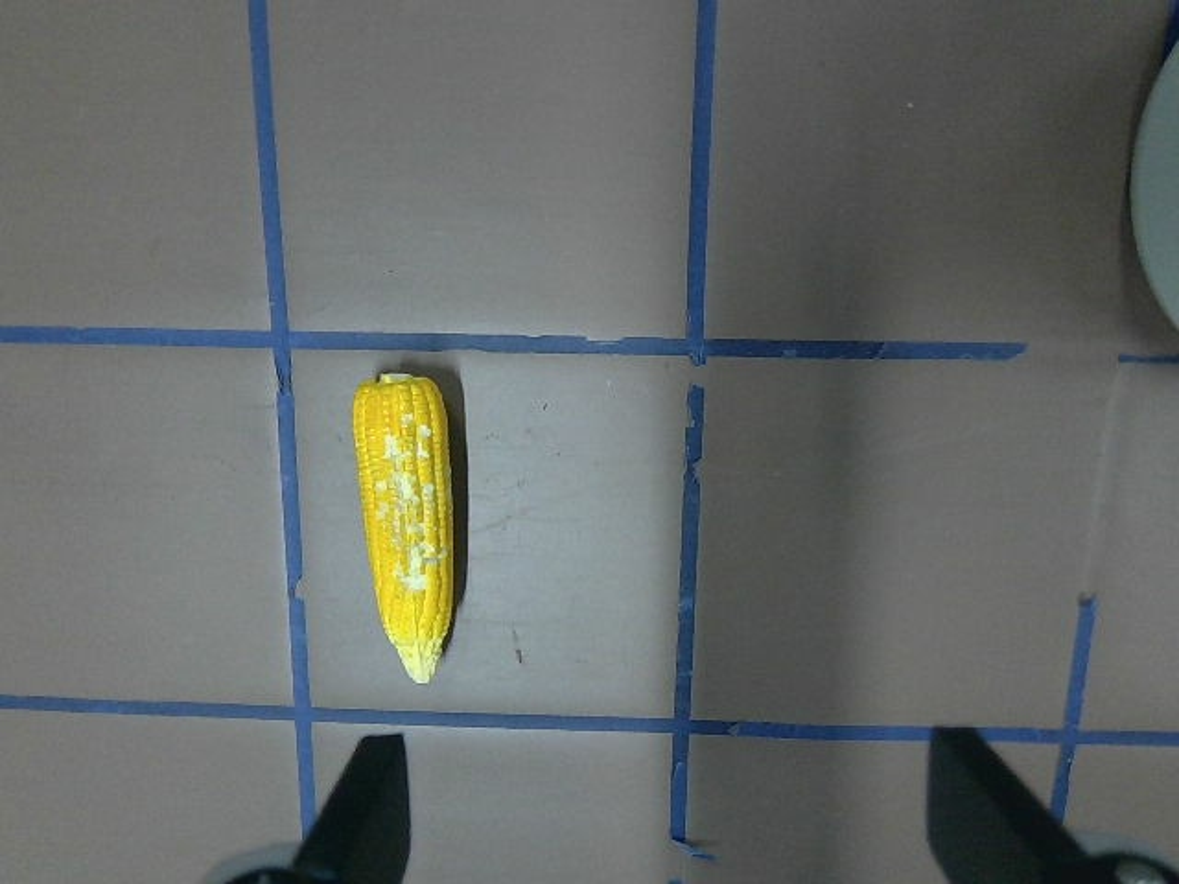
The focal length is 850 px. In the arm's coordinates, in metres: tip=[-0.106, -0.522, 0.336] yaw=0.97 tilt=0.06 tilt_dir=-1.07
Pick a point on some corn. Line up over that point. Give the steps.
Corn: pixel (398, 413)
Spot straight below the gripper: (636, 445)
Offset right in the image ≈ -0.125 m
Offset up in the image ≈ 0.027 m
Image right, in the arm's axes = (cos(yaw), sin(yaw)) = (cos(0.97), sin(0.97)) = (0.565, 0.825)
Image up, in the arm's axes = (-sin(yaw), cos(yaw)) = (-0.825, 0.565)
Move = offset right × image right + offset up × image up = -0.125 × (0.565, 0.825) + 0.027 × (-0.825, 0.565) = (-0.093, -0.088) m
Goal = tip + move = (-0.106, -0.522) + (-0.093, -0.088) = (-0.199, -0.610) m
Distance to move = √((-0.093)² + (-0.088)²) = 0.128 m
Lined up to begin with (within 0.02 m)? 0.128 ≥ 0.02, so no
